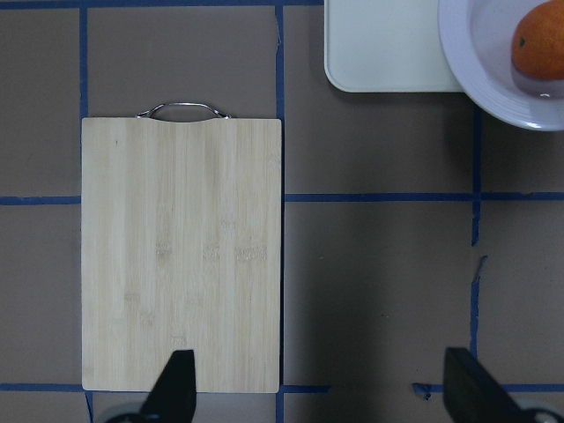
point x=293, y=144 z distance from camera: 49.7 centimeters.
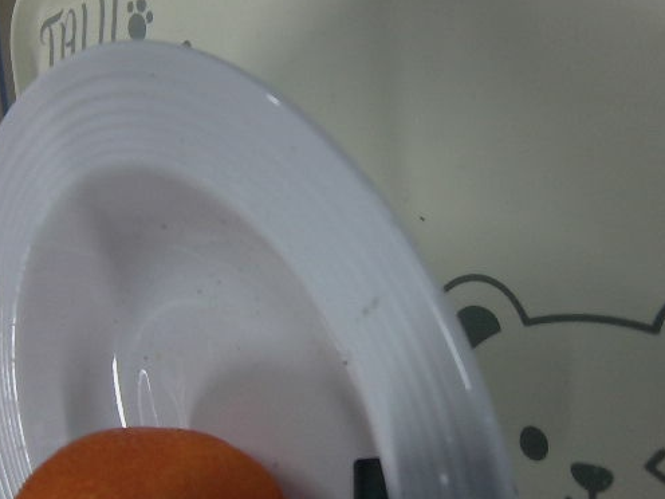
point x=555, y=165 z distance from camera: 17.4 centimeters.
